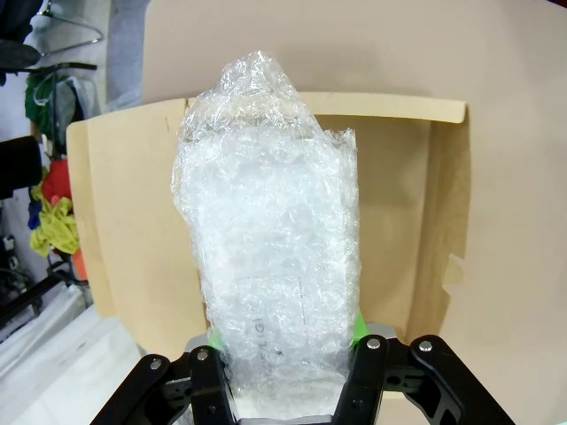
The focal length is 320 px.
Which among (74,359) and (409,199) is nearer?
(409,199)

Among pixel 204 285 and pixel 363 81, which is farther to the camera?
pixel 363 81

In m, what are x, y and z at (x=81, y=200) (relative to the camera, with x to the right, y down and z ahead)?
(-0.221, -0.019, 0.301)

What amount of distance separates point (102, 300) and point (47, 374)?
3.717ft

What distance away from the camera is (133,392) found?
80 millimetres

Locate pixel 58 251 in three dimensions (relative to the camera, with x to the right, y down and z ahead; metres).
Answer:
(-1.195, 0.174, 1.387)

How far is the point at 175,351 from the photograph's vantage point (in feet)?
0.910

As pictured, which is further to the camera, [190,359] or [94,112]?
[94,112]

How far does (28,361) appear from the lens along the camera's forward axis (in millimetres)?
980

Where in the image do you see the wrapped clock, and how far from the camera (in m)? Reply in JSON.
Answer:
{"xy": [271, 222], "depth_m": 0.090}

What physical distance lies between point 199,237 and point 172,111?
0.482ft

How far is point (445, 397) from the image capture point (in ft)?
0.259

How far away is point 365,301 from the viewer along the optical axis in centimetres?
31.3

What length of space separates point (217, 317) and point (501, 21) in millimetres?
329

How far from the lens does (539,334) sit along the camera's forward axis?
0.288 m

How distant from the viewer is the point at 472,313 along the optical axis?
0.974 ft

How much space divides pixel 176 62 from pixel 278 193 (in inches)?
10.24

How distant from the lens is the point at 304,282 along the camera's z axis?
9.5 cm

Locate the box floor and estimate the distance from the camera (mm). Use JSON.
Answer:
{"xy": [399, 204], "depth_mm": 280}
